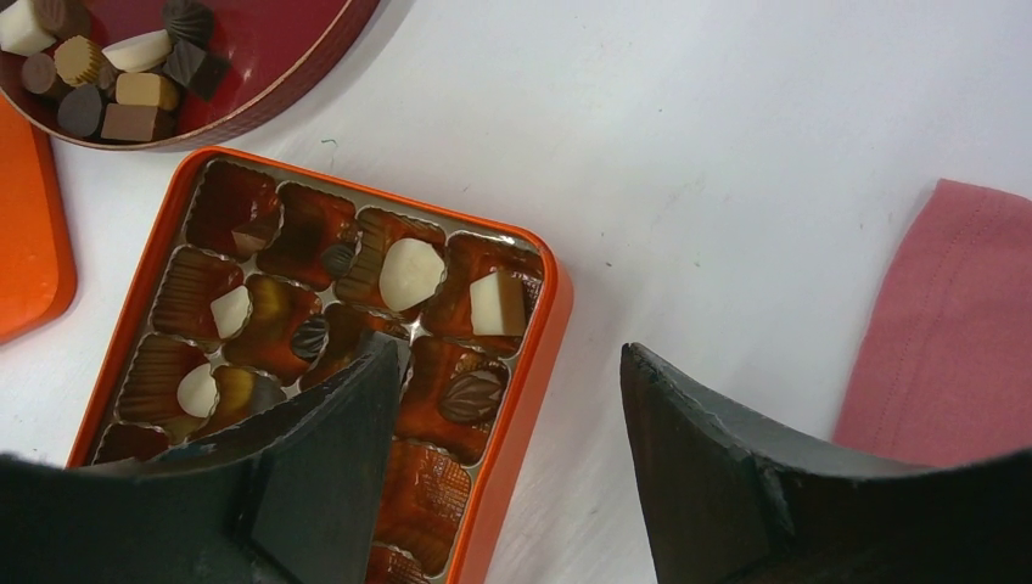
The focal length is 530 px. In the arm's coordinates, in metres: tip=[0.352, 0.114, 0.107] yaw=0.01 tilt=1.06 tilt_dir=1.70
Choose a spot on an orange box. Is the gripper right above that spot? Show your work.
Orange box: at (532, 359)
Where the gripper would land: (535, 358)
Offset right in the picture ≈ -0.001 m
Offset up in the picture ≈ 0.000 m
Picture right, in the arm's axes = (cos(yaw), sin(yaw)) = (cos(0.01), sin(0.01)) = (1.000, 0.010)
Picture up, in the arm's axes = (-sin(yaw), cos(yaw)) = (-0.010, 1.000)
Move = offset right * picture right + offset up * picture up = -0.001 * (1.000, 0.010) + 0.000 * (-0.010, 1.000) = (-0.001, 0.000) m
New position = tip + move = (0.352, 0.114) + (-0.001, 0.000) = (0.351, 0.114) m
Length of the move = sqrt((-0.001)^2 + 0.000^2) = 0.001 m
Lined up (within 0.02 m)? 0.001 < 0.02, so yes
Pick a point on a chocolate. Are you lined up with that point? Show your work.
Chocolate: at (195, 67)
Where the gripper would land: (535, 358)
Offset right in the picture ≈ -0.197 m
Offset up in the picture ≈ 0.164 m
Picture right, in the arm's axes = (cos(yaw), sin(yaw)) = (cos(0.01), sin(0.01)) = (1.000, 0.010)
Picture up, in the arm's axes = (-sin(yaw), cos(yaw)) = (-0.010, 1.000)
Move = offset right * picture right + offset up * picture up = -0.197 * (1.000, 0.010) + 0.164 * (-0.010, 1.000) = (-0.199, 0.162) m
New position = tip + move = (0.352, 0.114) + (-0.199, 0.162) = (0.153, 0.276) m
Length of the move = sqrt((-0.199)^2 + 0.162^2) = 0.257 m
Lined up (within 0.02 m)? 0.257 >= 0.02, so no
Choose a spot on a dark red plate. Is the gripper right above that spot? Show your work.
Dark red plate: at (285, 39)
Where the gripper would land: (535, 358)
Offset right in the picture ≈ -0.151 m
Offset up in the picture ≈ 0.184 m
Picture right, in the arm's axes = (cos(yaw), sin(yaw)) = (cos(0.01), sin(0.01)) = (1.000, 0.010)
Picture up, in the arm's axes = (-sin(yaw), cos(yaw)) = (-0.010, 1.000)
Move = offset right * picture right + offset up * picture up = -0.151 * (1.000, 0.010) + 0.184 * (-0.010, 1.000) = (-0.153, 0.182) m
New position = tip + move = (0.352, 0.114) + (-0.153, 0.182) = (0.199, 0.296) m
Length of the move = sqrt((-0.153)^2 + 0.182^2) = 0.238 m
Lined up (within 0.02 m)? 0.238 >= 0.02, so no
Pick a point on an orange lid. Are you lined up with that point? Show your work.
Orange lid: at (37, 267)
Where the gripper would land: (535, 358)
Offset right in the picture ≈ -0.315 m
Offset up in the picture ≈ 0.059 m
Picture right, in the arm's axes = (cos(yaw), sin(yaw)) = (cos(0.01), sin(0.01)) = (1.000, 0.010)
Picture up, in the arm's axes = (-sin(yaw), cos(yaw)) = (-0.010, 1.000)
Move = offset right * picture right + offset up * picture up = -0.315 * (1.000, 0.010) + 0.059 * (-0.010, 1.000) = (-0.316, 0.056) m
New position = tip + move = (0.352, 0.114) + (-0.316, 0.056) = (0.036, 0.170) m
Length of the move = sqrt((-0.316)^2 + 0.056^2) = 0.321 m
Lined up (within 0.02 m)? 0.321 >= 0.02, so no
